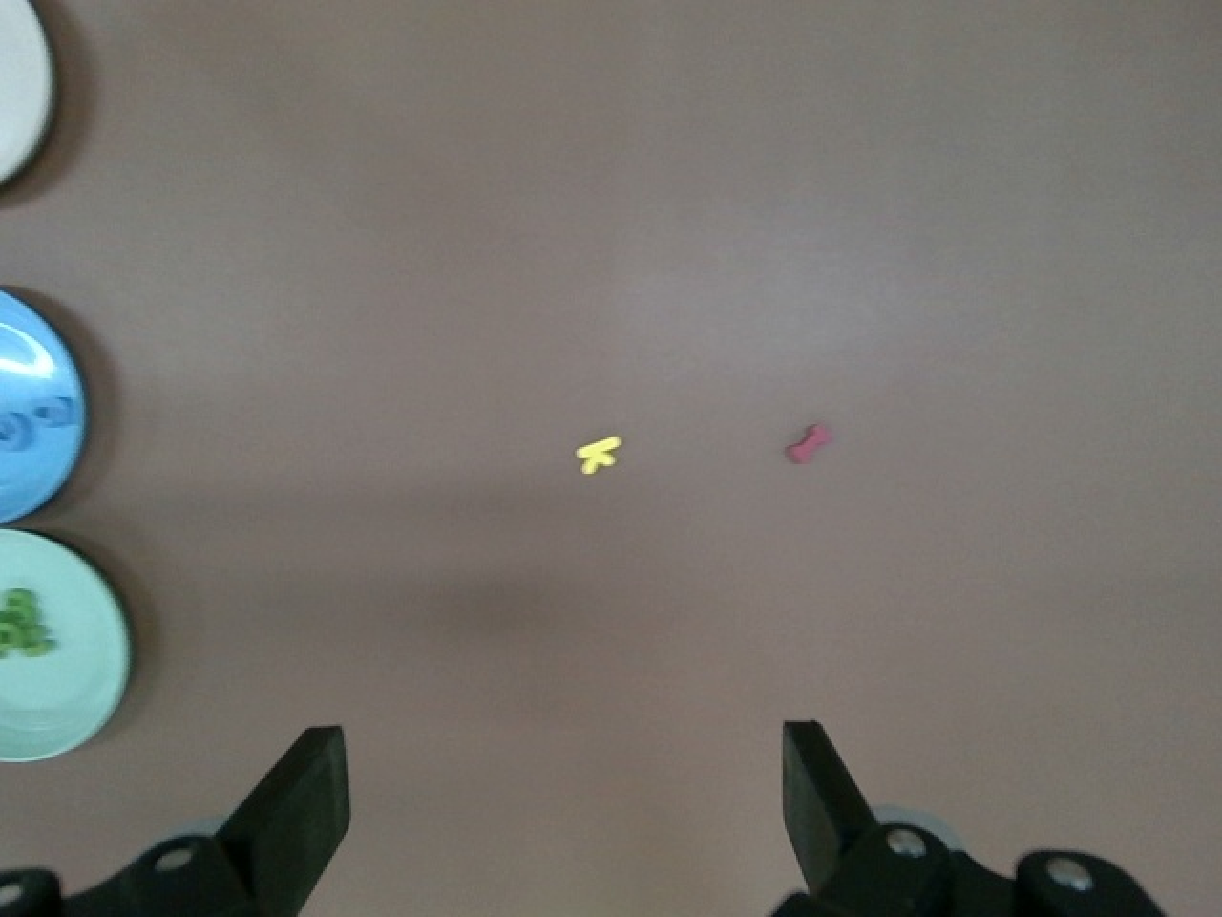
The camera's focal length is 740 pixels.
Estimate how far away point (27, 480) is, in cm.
60.1
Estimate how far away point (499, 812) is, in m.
0.634
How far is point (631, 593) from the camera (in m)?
0.608
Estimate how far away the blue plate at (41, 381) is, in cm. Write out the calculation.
True size ≈ 14.5 cm
Opposite edges: (42, 319), (42, 503)
Apparent size = 503 - 319 = 184 px
Distance = focal length · true size / apparent size = 740 · 14.5 / 184 = 58.3 cm
